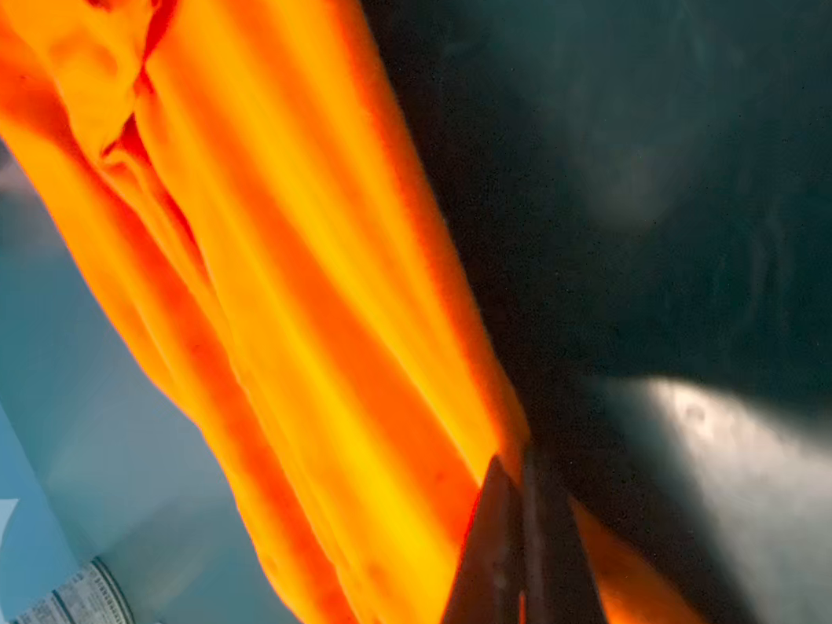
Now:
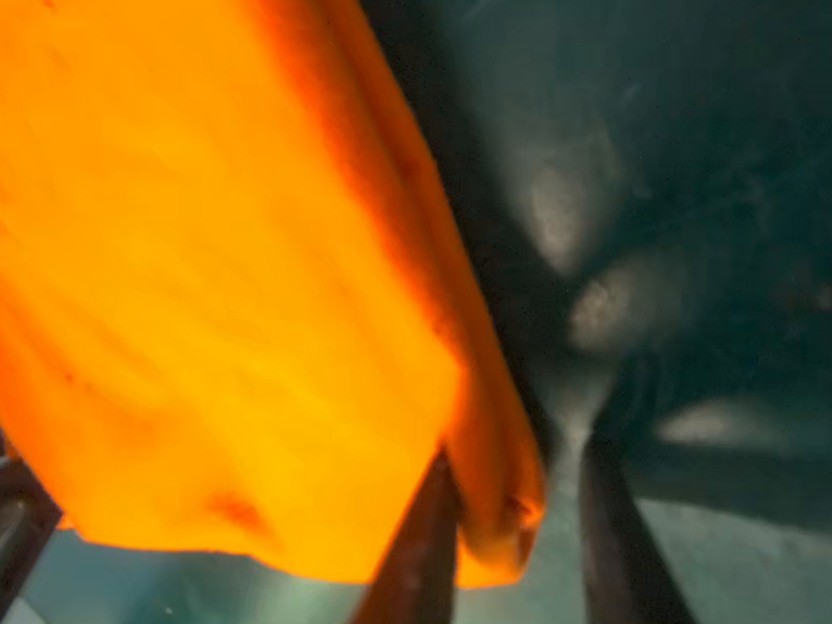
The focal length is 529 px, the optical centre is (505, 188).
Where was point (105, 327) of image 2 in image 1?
[265, 297]
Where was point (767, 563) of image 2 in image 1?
out of view
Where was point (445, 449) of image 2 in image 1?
moved
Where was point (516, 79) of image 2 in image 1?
out of view
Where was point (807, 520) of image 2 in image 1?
out of view
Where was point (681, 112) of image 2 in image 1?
out of view
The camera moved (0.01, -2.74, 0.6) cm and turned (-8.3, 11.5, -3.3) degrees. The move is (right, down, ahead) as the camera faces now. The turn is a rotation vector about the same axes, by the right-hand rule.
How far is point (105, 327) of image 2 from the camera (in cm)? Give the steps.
Same point in image 1: (265, 297)
Lens distortion: small, but non-square pixels can throw off triangulation
Depth by eye ≈ 12.3 cm
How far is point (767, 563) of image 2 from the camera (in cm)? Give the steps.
Same point in image 1: out of view, so can't triangulate
Depth by eye ≈ 8.5 cm
